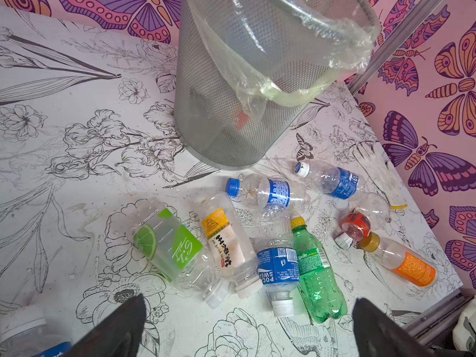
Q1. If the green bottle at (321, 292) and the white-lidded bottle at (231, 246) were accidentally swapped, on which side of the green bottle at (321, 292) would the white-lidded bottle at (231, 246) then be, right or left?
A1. right

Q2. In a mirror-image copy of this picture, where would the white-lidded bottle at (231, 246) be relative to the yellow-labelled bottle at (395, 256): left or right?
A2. right

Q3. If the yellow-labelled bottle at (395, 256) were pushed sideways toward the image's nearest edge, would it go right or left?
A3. right

